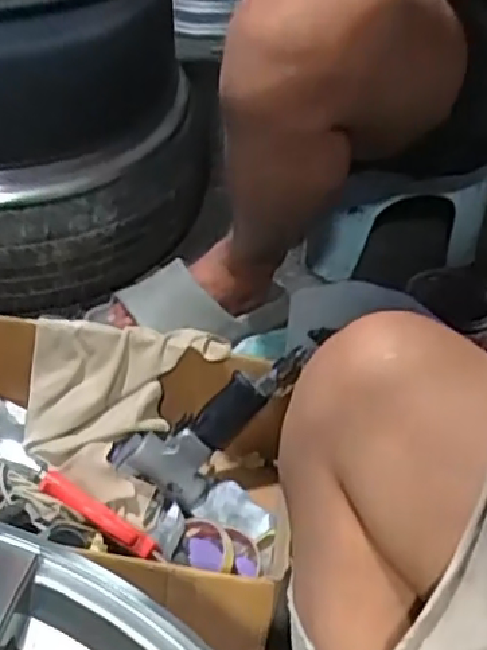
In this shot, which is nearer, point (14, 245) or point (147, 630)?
point (147, 630)

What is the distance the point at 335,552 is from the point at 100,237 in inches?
25.25

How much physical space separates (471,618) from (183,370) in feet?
1.564

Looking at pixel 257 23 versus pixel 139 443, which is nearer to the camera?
pixel 257 23

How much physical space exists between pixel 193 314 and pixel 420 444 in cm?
58.7

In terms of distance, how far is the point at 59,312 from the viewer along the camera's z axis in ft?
3.412

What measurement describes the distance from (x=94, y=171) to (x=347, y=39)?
1.541ft

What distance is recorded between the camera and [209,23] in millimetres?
1747

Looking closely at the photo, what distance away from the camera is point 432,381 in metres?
0.418

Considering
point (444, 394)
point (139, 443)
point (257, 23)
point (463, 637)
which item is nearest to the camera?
point (463, 637)

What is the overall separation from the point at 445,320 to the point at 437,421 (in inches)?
18.35

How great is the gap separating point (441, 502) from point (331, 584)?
0.257ft

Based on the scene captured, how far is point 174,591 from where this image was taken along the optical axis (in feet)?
1.967

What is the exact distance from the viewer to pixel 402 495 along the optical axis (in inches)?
16.33

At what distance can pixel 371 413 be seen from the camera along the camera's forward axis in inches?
16.43

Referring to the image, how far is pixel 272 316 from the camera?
3.308ft

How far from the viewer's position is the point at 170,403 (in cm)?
82.2

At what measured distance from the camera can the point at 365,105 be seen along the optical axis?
0.639 metres

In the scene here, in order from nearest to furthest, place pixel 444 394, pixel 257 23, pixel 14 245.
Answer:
pixel 444 394 < pixel 257 23 < pixel 14 245

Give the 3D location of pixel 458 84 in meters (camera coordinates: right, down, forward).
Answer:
(0.185, -0.207, 0.761)

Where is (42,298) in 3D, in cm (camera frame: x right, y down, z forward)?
(-25.4, -3.4, 98.3)

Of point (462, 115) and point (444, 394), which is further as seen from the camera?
point (462, 115)

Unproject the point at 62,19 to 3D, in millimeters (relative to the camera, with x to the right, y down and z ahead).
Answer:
(-192, -316, 863)
